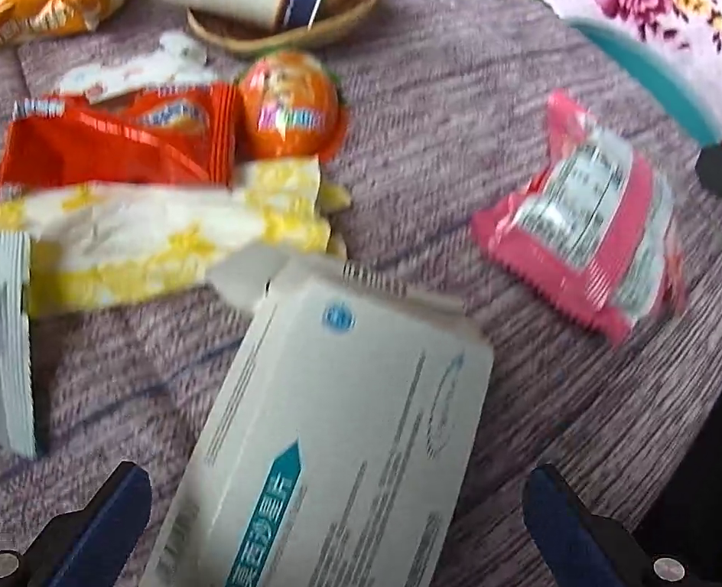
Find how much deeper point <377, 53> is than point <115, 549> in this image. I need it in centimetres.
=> 15.2
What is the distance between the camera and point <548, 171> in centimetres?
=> 16.4
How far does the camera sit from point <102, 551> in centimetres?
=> 7.2
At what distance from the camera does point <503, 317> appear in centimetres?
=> 16.8
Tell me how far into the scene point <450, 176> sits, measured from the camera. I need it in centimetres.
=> 19.5
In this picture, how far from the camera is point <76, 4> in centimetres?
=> 18.4
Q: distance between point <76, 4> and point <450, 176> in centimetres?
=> 21.8
